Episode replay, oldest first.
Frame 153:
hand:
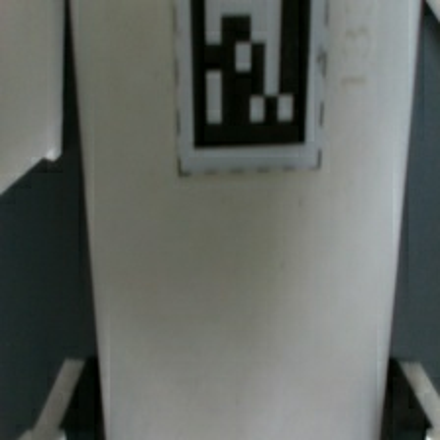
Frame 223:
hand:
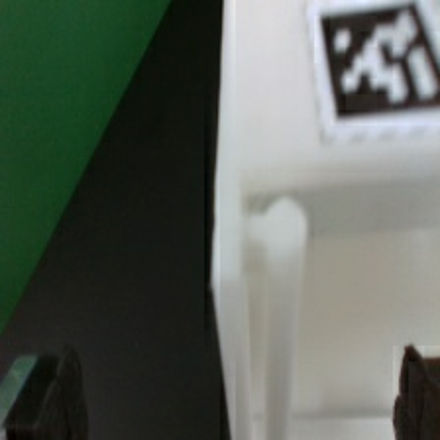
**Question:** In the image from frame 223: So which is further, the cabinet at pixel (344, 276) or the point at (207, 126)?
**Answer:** point at (207, 126)

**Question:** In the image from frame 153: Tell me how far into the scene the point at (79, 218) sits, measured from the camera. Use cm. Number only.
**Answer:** 13.6

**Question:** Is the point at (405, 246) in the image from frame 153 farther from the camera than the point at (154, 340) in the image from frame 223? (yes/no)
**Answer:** No

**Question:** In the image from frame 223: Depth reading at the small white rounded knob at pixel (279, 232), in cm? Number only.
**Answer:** 4.9

